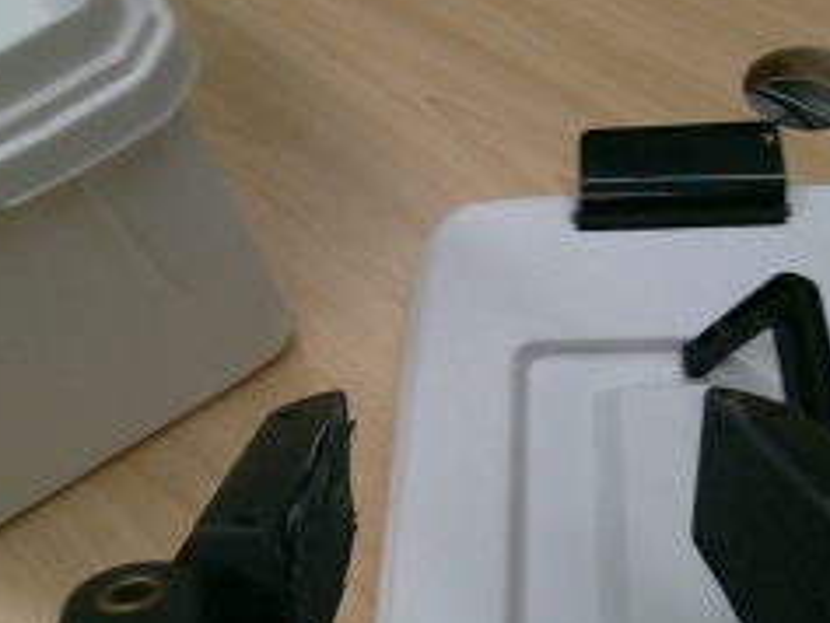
Input: Camera-to-black handle range? Round it.
Output: roughly 7 inches
Input: The black clip is how far from the camera? Round it.
Output: roughly 10 inches
Input: Planning a pinch grasp: is the black clip narrower than the 2 inches finger gap? (Y/N)
Output: Y
